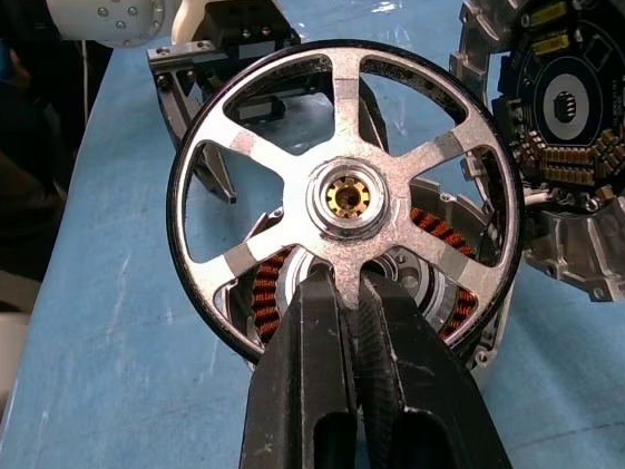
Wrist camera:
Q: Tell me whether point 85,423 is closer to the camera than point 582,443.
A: No.
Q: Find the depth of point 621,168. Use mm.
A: Roughly 102mm.
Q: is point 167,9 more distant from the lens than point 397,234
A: Yes.
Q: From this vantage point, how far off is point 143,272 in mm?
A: Roughly 211mm.
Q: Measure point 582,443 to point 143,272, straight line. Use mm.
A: Roughly 187mm.
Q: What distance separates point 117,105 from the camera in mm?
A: Roughly 344mm.
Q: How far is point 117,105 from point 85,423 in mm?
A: Roughly 261mm.
